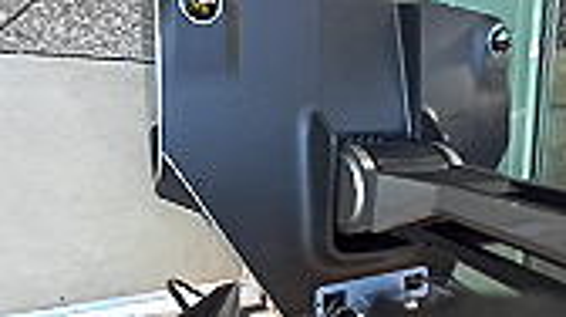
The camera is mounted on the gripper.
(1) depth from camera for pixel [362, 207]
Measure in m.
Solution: 0.369m, roughly.
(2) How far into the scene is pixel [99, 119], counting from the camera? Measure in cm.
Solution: Pixel [99, 119] sits about 64.2cm away.
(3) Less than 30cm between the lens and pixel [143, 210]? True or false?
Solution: False.
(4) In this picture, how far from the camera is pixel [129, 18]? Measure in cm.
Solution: I'd estimate 63.1cm.
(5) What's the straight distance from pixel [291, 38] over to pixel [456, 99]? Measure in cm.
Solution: Somewhere around 32.6cm.
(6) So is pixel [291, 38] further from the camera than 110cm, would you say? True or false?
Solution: False.
